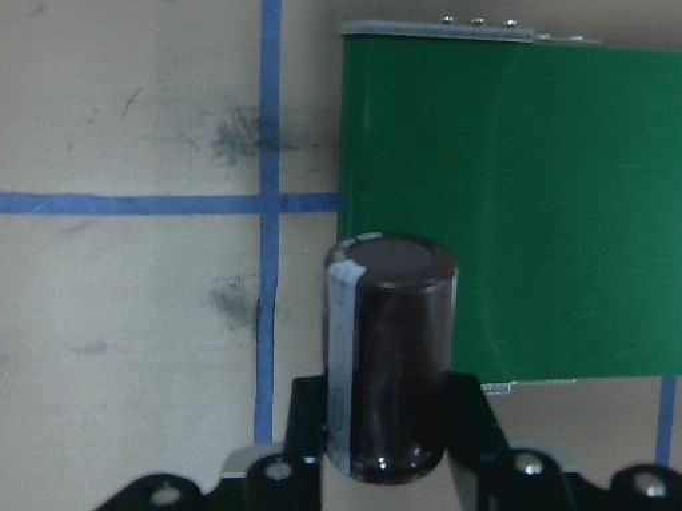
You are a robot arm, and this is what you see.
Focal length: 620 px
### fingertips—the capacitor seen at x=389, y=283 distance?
approximately 51 millimeters

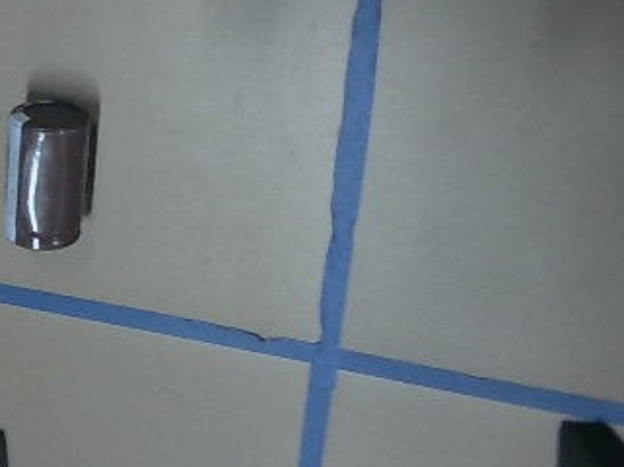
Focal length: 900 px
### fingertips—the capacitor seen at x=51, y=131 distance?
approximately 188 millimeters

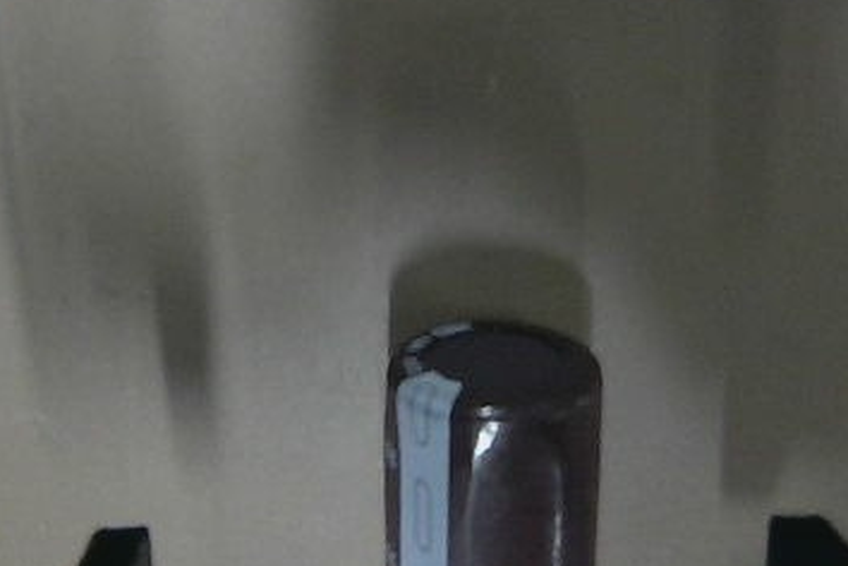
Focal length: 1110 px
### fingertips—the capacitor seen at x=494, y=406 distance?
approximately 30 millimeters

